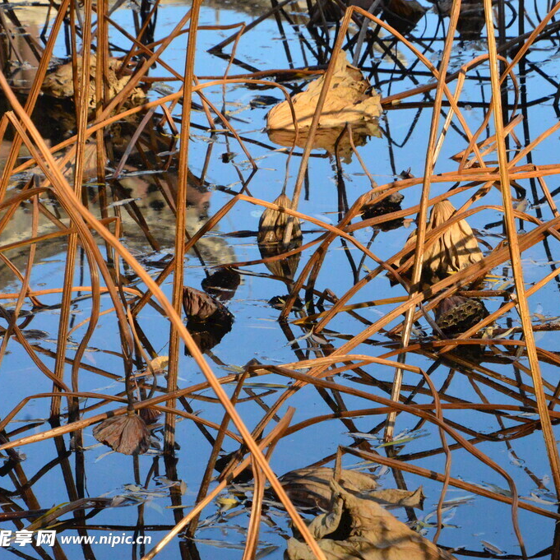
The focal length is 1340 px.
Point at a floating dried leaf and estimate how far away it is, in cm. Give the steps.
Location: (352, 482)
Endpoints: (280, 480), (424, 497)
Span in the image = sqrt((424 - 280)^2 + (497 - 480)^2) = 145 px
Physical span: about 14.9 cm
Depth = focal length * physical span / span in the image = 1340 * 14.9 / 145 = 137.7 cm
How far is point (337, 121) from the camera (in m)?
2.95
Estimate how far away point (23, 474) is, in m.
1.45
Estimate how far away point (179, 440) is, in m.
1.51
